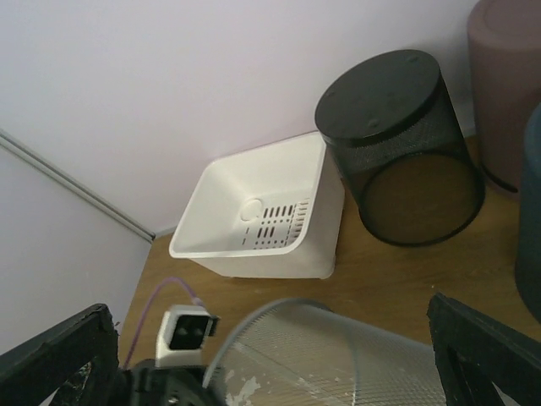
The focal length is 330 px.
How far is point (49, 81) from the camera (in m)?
0.71
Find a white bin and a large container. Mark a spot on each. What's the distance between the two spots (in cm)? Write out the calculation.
White bin: pixel (262, 216), depth ≈ 83.8 cm
Large container: pixel (387, 124), depth ≈ 42.9 cm
Difference in the image plane ≈ 21.9 cm
Depth difference = 83.8 - 42.9 = 40.9 cm
Total distance = √(difference in the image plane² + depth difference²) = √(21.9² + 40.9²) = 46.4 cm
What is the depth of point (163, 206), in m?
1.02
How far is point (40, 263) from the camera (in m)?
0.84
